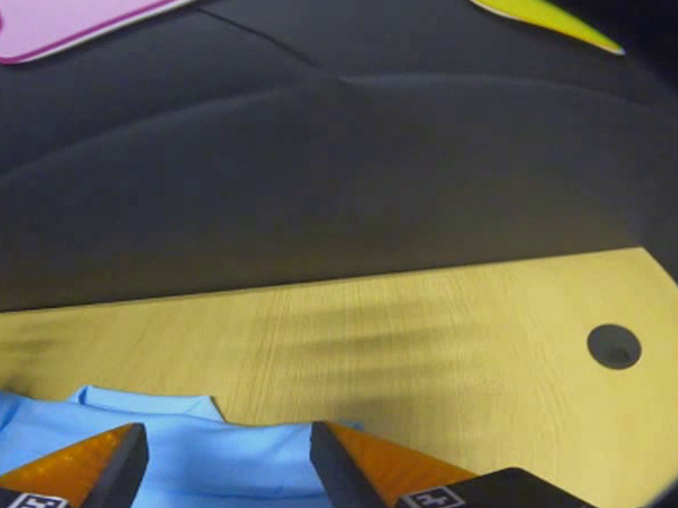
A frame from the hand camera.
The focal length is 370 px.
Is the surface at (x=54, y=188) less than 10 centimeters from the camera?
Nope
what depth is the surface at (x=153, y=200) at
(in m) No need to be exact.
~0.27 meters
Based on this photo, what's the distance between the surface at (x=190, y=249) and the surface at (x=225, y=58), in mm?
~220 millimeters
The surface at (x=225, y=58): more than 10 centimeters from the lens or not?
Yep
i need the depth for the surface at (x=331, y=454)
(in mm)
~115 millimeters
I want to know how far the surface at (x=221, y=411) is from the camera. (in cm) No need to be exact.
~26 centimeters
